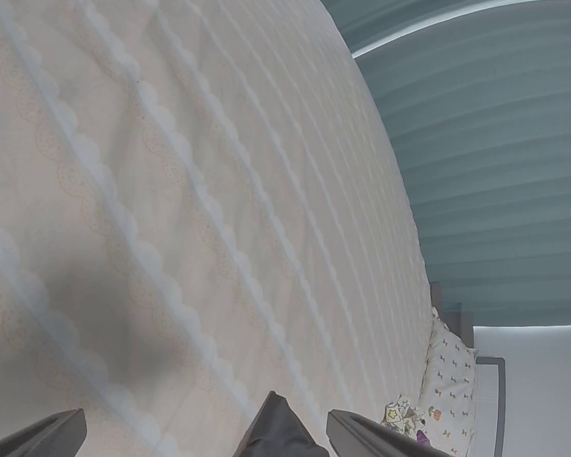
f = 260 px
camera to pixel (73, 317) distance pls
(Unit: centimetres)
Around 10.7 centimetres
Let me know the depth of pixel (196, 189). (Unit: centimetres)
Around 20.8 centimetres
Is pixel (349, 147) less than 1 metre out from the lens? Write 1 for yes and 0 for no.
1
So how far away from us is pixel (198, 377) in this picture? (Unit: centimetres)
Around 16.8 centimetres
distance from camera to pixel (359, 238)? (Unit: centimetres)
Around 51.7 centimetres
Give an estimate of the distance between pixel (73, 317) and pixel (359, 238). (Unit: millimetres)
Around 484 millimetres
